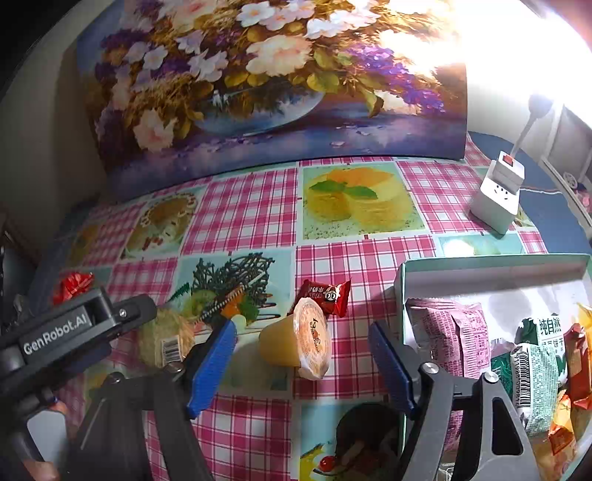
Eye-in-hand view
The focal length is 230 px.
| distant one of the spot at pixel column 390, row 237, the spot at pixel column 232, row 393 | the spot at pixel column 390, row 237 |
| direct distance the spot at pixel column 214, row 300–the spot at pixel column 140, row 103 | 30.4 cm |
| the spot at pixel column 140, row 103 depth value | 20.6 cm |
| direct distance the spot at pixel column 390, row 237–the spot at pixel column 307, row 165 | 14.1 cm |
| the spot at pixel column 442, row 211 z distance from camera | 19.2 cm |
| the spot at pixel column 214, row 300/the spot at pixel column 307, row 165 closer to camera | the spot at pixel column 214, row 300 |
